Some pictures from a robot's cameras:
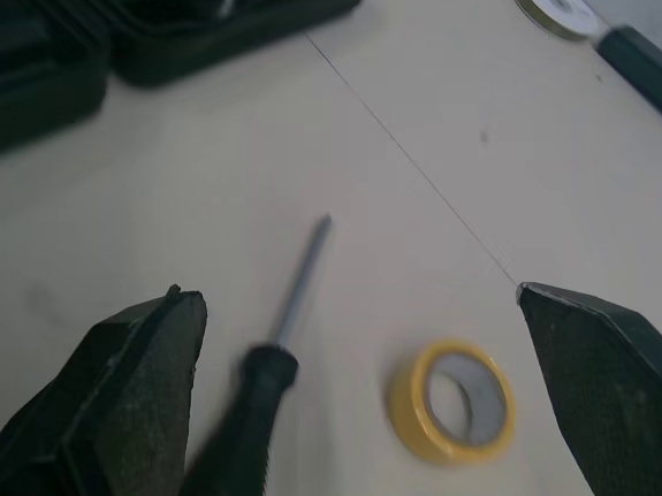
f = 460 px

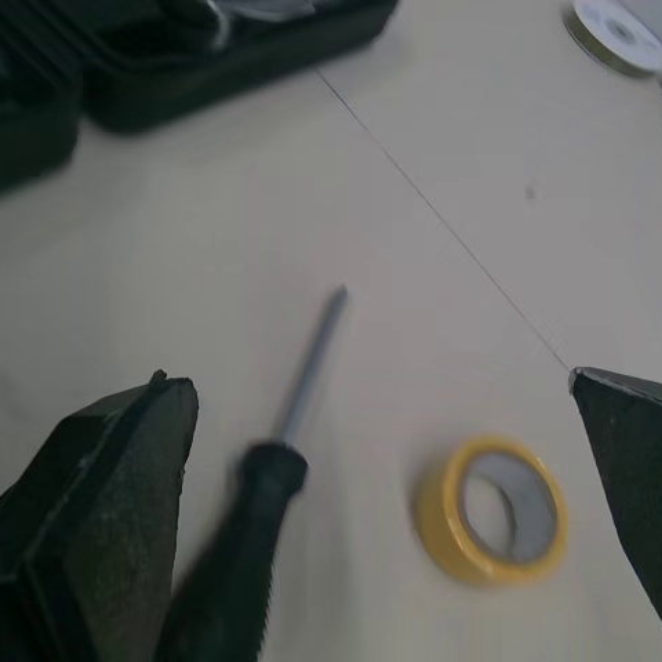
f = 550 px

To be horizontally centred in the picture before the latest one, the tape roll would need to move left.
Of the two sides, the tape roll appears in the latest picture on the right.
